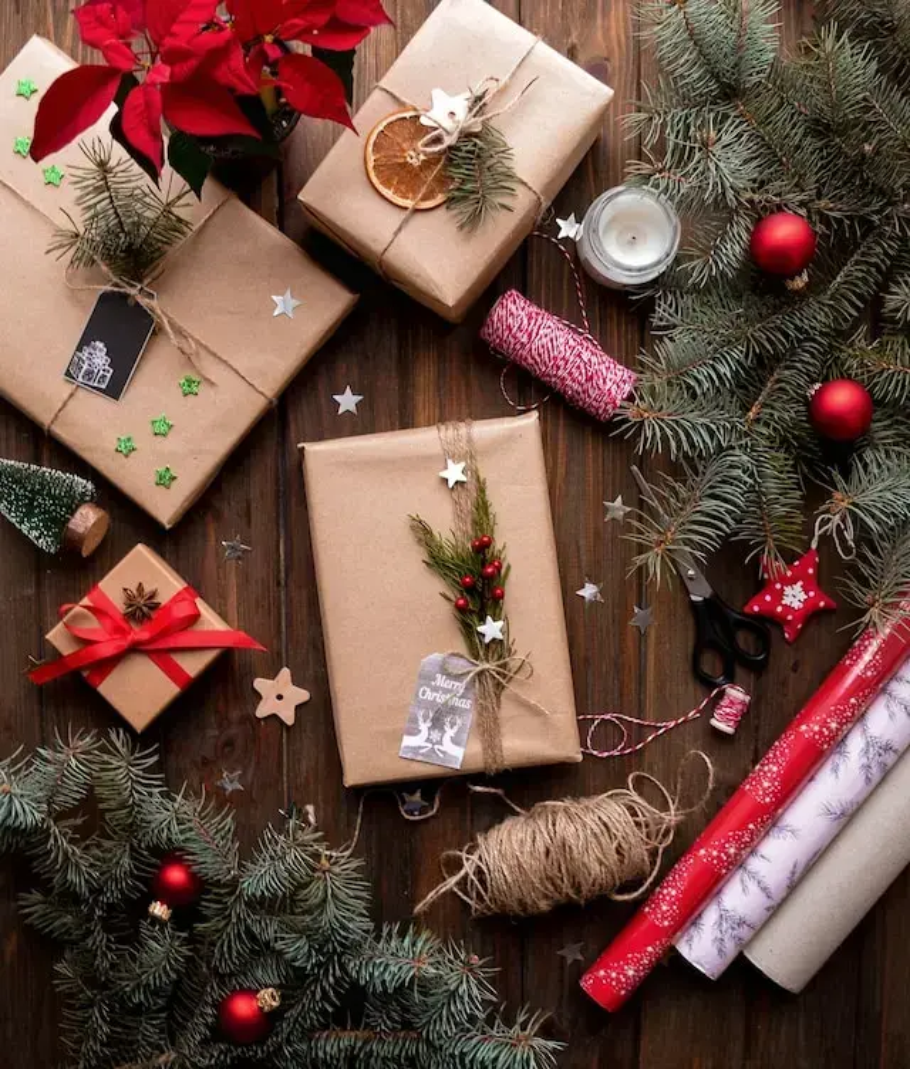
The estimated width of the ball of jute twine @ <568, 850> is 0.07 m.
The width of the large kraft gift box @ <410, 600> is 0.17 m.
The physical length of the red ribbon bow @ <137, 638> comes to roughly 0.17 m.
A grasp on the gift box with red ribbon @ <140, 637> requires a jaw opening of about 0.11 m.
Along its longest axis, the large kraft gift box @ <410, 600> measures 0.24 m.
The longest visible dimension of the scissors @ <714, 616> is 0.17 m.
